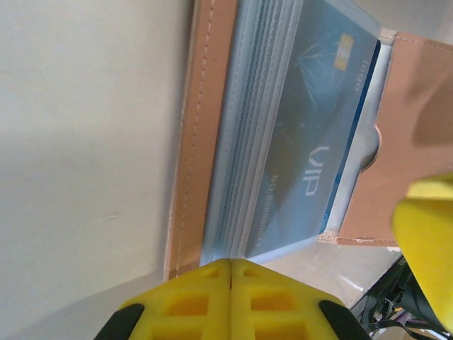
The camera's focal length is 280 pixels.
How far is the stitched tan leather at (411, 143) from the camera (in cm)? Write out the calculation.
Actual span ≈ 10.8 cm
Edge pixels: (382, 245), (441, 43)
Apparent span = sqrt((441 - 382)^2 + (245 - 43)^2) = 210 px
Distance from the camera = focal length * actual span / apparent span = 280 * 10.8 / 210 = 14.4 cm
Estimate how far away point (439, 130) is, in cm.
14.4
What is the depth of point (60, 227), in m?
0.068
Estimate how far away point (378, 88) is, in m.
0.123
